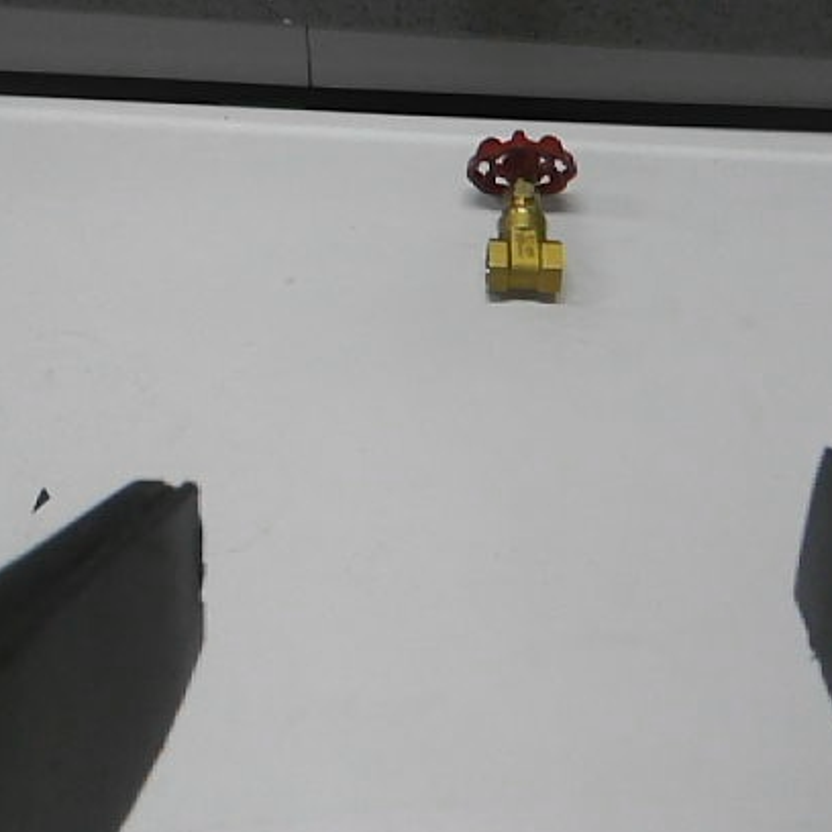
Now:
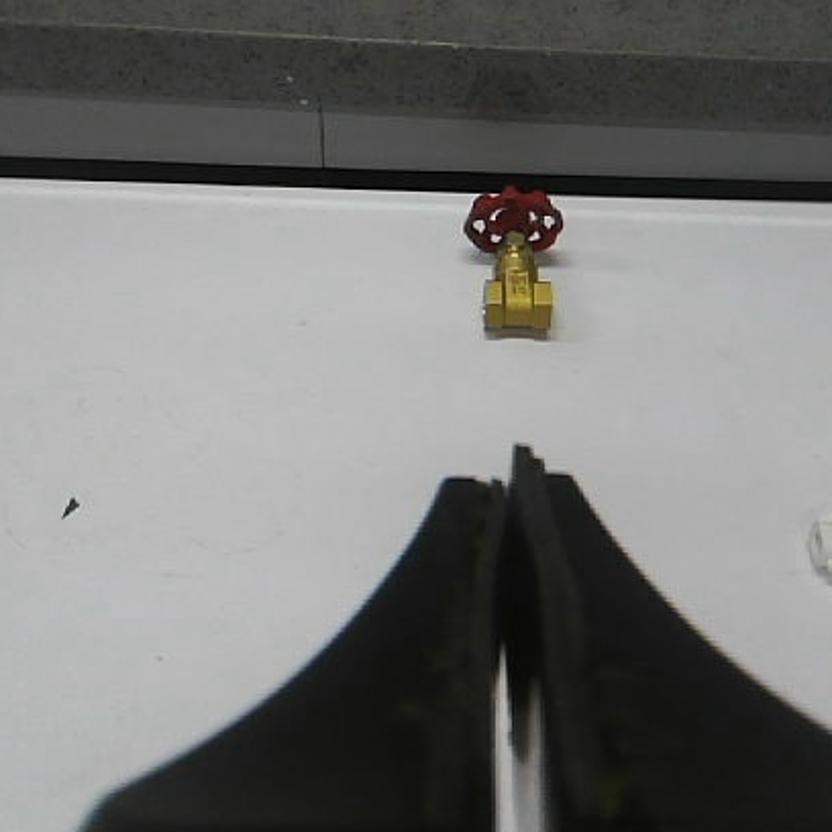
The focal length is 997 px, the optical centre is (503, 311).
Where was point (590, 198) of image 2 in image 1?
[607, 127]
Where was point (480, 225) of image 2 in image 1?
[484, 167]
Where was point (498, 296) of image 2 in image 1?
[503, 258]
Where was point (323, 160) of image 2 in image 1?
[310, 79]
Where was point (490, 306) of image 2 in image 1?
[494, 269]
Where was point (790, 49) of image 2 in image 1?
out of view
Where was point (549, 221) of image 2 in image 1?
[561, 166]
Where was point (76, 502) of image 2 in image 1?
[47, 493]
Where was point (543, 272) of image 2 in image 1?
[553, 222]
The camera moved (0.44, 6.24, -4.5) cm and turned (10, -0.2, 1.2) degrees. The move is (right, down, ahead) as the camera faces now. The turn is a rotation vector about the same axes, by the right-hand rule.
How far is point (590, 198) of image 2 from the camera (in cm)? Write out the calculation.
In image 1: (607, 127)
Lens distortion: small
Without the rotation = (607, 127) rotated by (-10, 0.2, -1.2) degrees = (607, 301)
Parallax in y = 301 - 198 = 103 px
Pixels from centre = 301 - 311 = -10 px
Depth = (focal length * move down - pixels from centre * move ahead) / parallax = (997 * 6.24 - (-10) * (-4.5)) / 103 = (6221.28 - 45) / 103 = 6176.28 / 103 = 60.0 cm
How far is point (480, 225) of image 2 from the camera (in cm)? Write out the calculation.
In image 1: (484, 167)
Lens distortion: small
Without the rotation = (484, 167) rotated by (-10, 0.2, -1.2) degrees = (486, 342)
Parallax in y = 342 - 225 = 117 px
Pixels from centre = 342 - 311 = 31 px
Depth = (focal length * move down - pixels from centre * move ahead) / parallax = (997 * 6.24 - 31 * (-4.5)) / 117 = (6221.28 - (-139.5)) / 117 = 6360.78 / 117 = 54.4 cm
